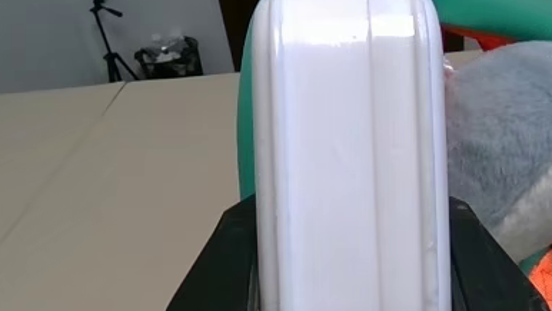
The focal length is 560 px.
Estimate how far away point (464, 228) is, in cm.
10.0
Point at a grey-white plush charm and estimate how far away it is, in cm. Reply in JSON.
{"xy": [531, 106], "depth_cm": 17.5}
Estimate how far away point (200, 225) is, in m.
0.491
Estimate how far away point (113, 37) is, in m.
2.438
